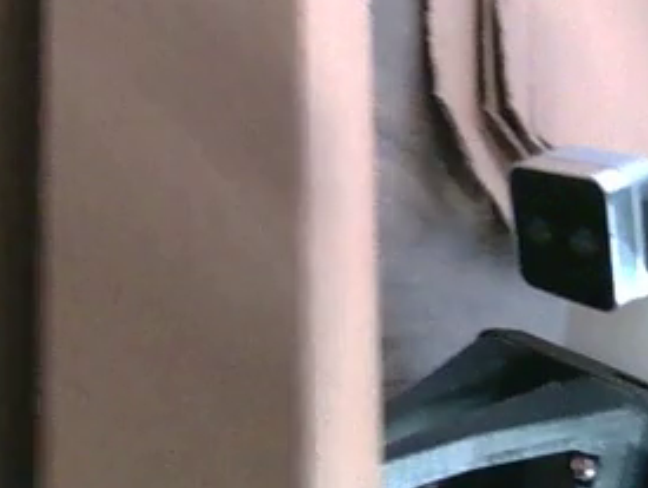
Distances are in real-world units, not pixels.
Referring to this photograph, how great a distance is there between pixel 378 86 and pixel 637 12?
1.455ft

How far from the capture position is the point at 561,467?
26.1 cm

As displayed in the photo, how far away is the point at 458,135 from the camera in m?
0.336

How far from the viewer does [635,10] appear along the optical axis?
665mm

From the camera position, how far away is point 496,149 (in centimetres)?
38.5

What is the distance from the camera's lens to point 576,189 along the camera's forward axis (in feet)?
0.867

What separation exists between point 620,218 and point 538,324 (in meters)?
0.189

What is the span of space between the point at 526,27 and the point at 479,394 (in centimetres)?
21.5

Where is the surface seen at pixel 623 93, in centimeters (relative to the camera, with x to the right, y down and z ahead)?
(19.8, -10.1, 61.6)

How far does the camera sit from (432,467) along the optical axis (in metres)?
0.240

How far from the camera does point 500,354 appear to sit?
285mm

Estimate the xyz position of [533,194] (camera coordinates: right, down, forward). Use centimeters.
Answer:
(6.2, -1.5, 27.7)

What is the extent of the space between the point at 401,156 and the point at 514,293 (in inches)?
4.98

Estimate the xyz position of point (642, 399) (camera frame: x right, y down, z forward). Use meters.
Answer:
(0.087, 0.042, 0.259)

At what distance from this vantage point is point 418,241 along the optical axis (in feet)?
1.070

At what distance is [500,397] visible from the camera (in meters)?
0.272
